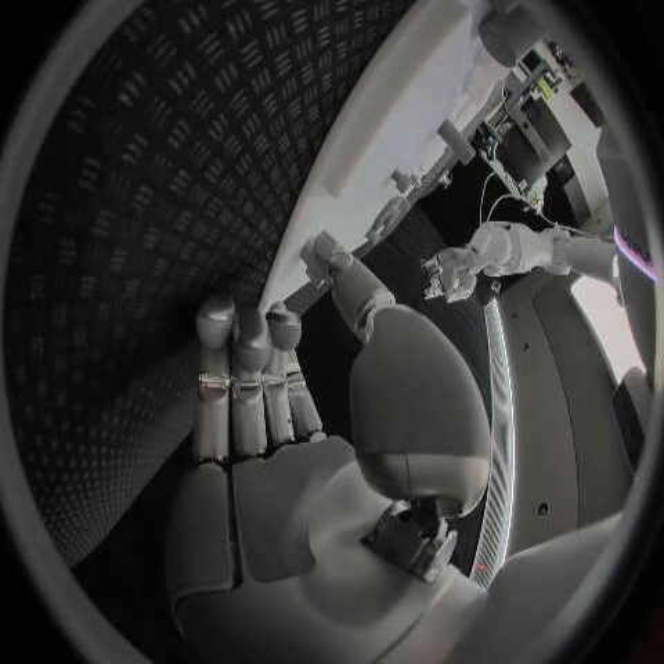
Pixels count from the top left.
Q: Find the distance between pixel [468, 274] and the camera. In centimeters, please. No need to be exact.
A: 33 cm
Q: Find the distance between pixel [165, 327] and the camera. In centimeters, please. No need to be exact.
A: 7 cm
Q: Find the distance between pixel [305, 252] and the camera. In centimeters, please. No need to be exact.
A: 13 cm
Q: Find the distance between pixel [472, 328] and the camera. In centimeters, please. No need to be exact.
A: 180 cm
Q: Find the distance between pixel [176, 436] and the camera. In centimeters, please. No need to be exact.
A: 17 cm
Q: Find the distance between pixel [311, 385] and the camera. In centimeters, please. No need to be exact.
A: 68 cm
